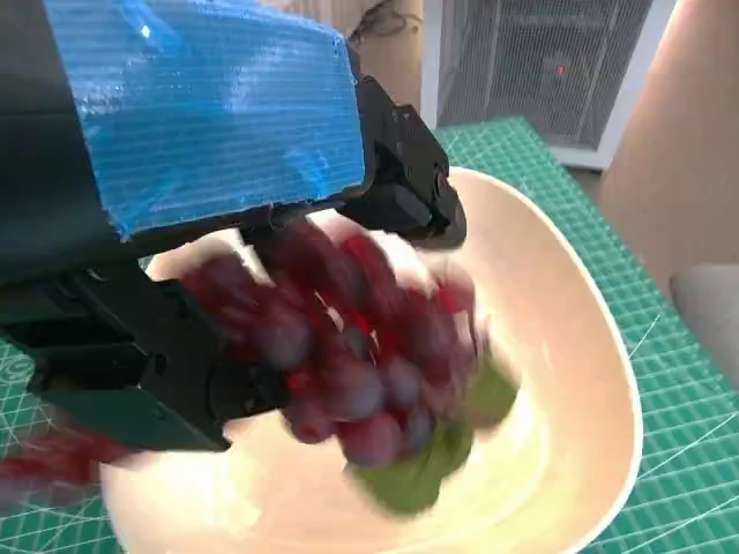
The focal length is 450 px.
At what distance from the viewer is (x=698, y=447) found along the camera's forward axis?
0.735ft

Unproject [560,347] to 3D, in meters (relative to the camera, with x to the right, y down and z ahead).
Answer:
(0.099, 0.035, 0.232)

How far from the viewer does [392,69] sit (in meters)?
1.75

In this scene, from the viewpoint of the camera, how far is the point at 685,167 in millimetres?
1250

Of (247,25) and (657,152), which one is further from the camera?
(657,152)

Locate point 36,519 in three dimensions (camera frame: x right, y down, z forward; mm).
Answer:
(-164, 119, 222)

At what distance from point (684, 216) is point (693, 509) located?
114.8 centimetres

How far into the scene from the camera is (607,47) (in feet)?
3.39

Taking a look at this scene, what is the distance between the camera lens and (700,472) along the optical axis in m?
0.22

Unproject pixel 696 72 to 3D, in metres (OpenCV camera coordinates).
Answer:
(1.197, -0.757, 1.632)

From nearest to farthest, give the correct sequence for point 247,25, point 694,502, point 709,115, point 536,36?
point 247,25, point 694,502, point 536,36, point 709,115

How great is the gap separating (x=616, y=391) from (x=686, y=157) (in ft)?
4.62

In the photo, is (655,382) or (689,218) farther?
(689,218)

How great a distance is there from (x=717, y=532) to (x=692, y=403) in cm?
6.5

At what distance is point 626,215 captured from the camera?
1.13m

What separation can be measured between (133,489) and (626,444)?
0.20 meters

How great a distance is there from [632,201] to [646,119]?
1.495ft

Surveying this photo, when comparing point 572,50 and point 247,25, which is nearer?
point 247,25

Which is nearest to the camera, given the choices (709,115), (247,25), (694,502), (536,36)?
(247,25)

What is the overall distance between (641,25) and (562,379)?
108.7 cm

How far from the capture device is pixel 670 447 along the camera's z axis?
0.737 feet

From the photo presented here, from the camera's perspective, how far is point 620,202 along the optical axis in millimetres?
1168

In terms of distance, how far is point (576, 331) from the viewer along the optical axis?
0.741ft
